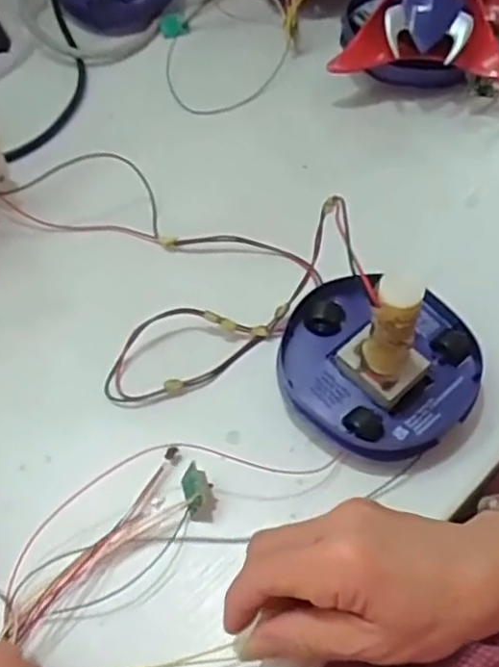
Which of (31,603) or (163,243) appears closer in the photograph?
(31,603)

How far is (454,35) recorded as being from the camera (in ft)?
1.605

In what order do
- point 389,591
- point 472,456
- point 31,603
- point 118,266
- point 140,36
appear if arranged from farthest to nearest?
point 140,36 > point 118,266 > point 472,456 > point 31,603 > point 389,591

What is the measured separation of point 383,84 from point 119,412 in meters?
0.327

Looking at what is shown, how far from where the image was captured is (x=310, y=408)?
1.222ft

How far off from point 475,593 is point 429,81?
391 mm

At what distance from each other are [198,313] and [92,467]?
0.111 metres

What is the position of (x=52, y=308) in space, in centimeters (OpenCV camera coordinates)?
(-12.9, -1.6, 44.8)

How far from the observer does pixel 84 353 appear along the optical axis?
0.426m

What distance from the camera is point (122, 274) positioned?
1.499ft

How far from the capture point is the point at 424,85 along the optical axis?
527 millimetres

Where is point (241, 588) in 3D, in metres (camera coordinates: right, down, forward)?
(-0.003, 0.112, 0.293)

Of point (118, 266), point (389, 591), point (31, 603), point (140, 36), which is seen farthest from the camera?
point (140, 36)

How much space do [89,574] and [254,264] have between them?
0.220m

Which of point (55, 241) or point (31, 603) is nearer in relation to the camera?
point (31, 603)

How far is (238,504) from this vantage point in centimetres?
36.5

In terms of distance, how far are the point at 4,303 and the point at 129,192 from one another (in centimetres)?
11.6

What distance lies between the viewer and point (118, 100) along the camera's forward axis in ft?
1.835

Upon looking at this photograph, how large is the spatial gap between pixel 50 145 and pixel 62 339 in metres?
0.193

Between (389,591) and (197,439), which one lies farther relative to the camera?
(197,439)

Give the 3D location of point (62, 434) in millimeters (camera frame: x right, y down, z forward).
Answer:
(-109, 59, 396)

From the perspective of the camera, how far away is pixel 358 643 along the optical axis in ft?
0.908

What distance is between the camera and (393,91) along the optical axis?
1.760 feet
